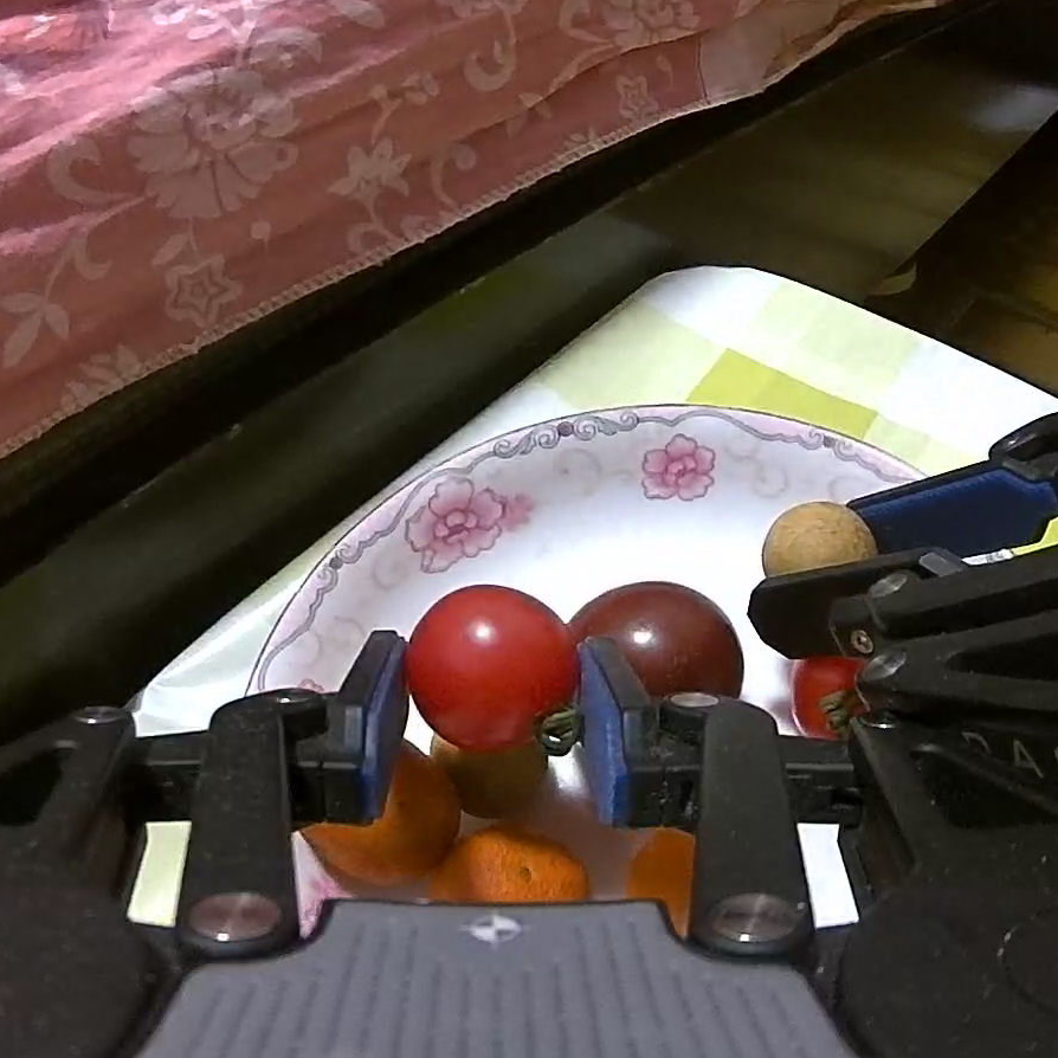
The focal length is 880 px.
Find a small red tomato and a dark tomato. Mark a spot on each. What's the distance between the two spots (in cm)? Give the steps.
Small red tomato: pixel (488, 662), depth ≈ 13.7 cm
Dark tomato: pixel (672, 634), depth ≈ 17.4 cm
Difference in the image plane ≈ 3.8 cm
Depth difference = 17.4 − 13.7 = 3.7 cm
Total distance = √(difference in the image plane² + depth difference²) = √(3.8² + 3.7²) = 5.3 cm
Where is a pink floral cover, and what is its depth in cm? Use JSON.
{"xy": [153, 128], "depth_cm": 19.0}
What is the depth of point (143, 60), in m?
0.190
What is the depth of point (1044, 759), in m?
0.086
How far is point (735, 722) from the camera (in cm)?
10.0
